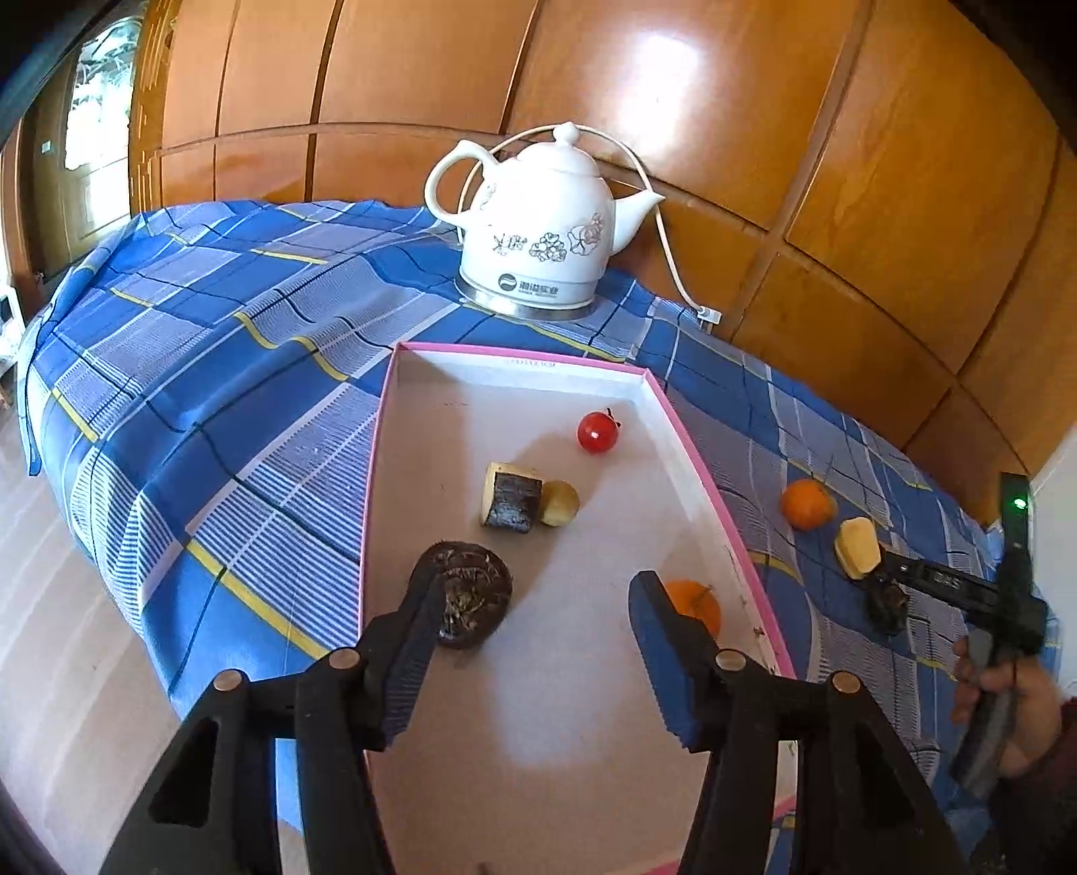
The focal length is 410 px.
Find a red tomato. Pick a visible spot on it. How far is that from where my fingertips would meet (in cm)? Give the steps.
Where the fingertips would meet: at (534, 577), depth ≈ 13.1 cm
Red tomato: at (596, 433), depth ≈ 25.2 cm
Ahead = object depth − fingertip depth = 25.2 − 13.1 = 12.1 cm
Right of the fingertips ≈ 3.8 cm
Down from the fingertips ≈ -5.7 cm
Total distance = √(ahead² + right² + down²) = √(12.1² + 3.8² + (-5.7)²) = 13.9 cm
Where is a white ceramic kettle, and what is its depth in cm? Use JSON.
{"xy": [544, 223], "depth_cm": 31.5}
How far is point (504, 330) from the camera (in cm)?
35.0
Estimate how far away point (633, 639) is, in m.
0.183
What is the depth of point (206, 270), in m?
0.344
